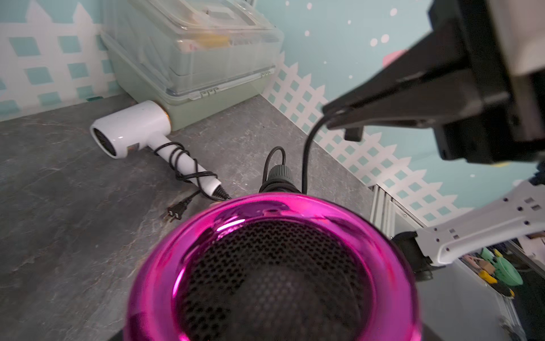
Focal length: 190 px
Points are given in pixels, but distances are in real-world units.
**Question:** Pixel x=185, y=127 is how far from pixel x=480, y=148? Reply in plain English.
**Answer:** Measured in 3D, the distance from pixel x=480, y=148 to pixel x=185, y=127 is 51.8cm.

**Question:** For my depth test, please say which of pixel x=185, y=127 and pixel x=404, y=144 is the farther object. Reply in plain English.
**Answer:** Between pixel x=404, y=144 and pixel x=185, y=127, the one that lies farther from the camera is pixel x=404, y=144.

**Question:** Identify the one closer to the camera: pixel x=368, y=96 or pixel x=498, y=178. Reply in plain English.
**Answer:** Weighing pixel x=368, y=96 against pixel x=498, y=178 for camera distance, the nearer is pixel x=368, y=96.

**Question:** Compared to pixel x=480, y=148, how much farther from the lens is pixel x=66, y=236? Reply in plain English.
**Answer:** Pixel x=66, y=236 is more remote from the camera than pixel x=480, y=148 by 15.3cm.

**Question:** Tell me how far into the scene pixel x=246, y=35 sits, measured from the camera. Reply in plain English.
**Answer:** Pixel x=246, y=35 sits 47.1cm from the camera.

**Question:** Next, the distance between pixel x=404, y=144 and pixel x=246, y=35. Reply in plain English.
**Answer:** Measured in 3D, the distance from pixel x=404, y=144 to pixel x=246, y=35 is 56.4cm.

